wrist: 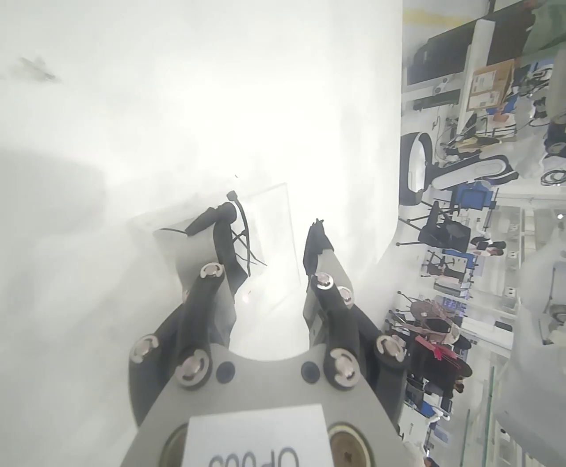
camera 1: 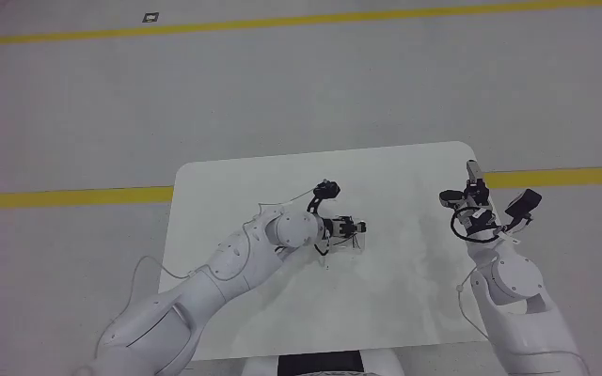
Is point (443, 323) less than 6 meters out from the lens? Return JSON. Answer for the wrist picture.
{"answer": true}
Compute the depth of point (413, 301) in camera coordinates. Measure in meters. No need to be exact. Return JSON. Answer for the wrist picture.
{"answer_m": 3.6}
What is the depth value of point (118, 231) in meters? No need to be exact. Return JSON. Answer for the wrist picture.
{"answer_m": 0.1}
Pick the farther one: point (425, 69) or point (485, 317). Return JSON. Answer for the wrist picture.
{"answer": "point (485, 317)"}
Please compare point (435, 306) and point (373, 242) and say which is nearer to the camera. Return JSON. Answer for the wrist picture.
{"answer": "point (373, 242)"}
